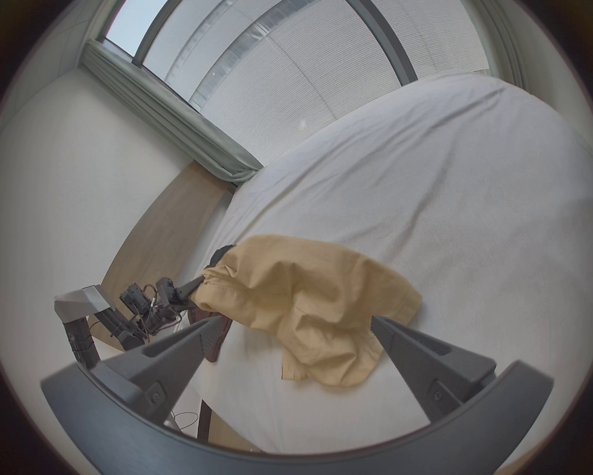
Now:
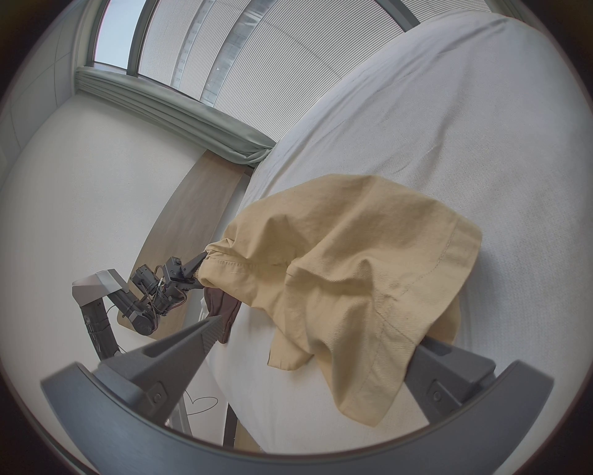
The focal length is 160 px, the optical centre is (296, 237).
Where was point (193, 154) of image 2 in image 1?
[179, 162]
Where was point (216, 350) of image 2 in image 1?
[203, 369]
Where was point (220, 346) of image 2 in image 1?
[207, 364]
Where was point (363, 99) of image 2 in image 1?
[356, 156]
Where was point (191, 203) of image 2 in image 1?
[172, 214]
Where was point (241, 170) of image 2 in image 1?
[224, 186]
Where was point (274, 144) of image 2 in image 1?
[261, 167]
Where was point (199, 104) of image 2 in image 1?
[195, 113]
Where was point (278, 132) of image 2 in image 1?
[266, 155]
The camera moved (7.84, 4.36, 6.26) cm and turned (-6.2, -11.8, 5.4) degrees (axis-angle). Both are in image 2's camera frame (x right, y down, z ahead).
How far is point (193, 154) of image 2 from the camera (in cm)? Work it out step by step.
Same point in image 1: (179, 162)
Lens distortion: too large to triangulate
Estimated depth: about 111.7 cm
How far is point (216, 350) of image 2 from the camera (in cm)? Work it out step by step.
Same point in image 1: (203, 369)
Lens distortion: too large to triangulate
Estimated depth: about 44.1 cm
